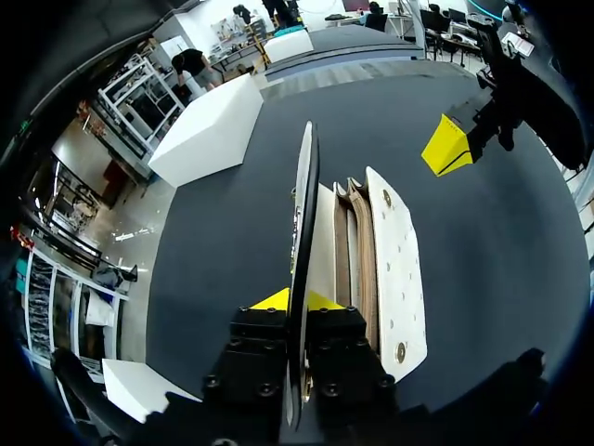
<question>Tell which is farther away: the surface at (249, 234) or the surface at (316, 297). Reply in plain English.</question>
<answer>That would be the surface at (249, 234).</answer>
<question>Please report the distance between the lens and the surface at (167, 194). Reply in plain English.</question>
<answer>It's about 91.0 in away.</answer>
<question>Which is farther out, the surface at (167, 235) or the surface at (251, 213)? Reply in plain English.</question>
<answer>The more distant is the surface at (167, 235).</answer>
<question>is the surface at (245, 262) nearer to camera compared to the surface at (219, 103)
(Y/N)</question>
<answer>Y</answer>
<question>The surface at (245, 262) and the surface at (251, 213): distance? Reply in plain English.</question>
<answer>approx 4.3 in</answer>
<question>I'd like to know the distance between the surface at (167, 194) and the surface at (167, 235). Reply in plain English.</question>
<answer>My estimate is 92.7 in.</answer>
